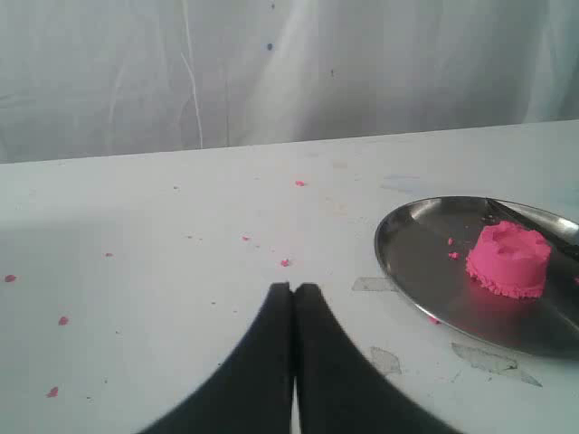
What lateral offset do the fingertips have to make up to be aligned with the plate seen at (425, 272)?
126 mm to the right

Along the gripper's pointing direction, how far is the fingertip plane from the dough?
About 252 mm

How far is the plate in front of your fingers, counting only the direction they point?
About 264 mm

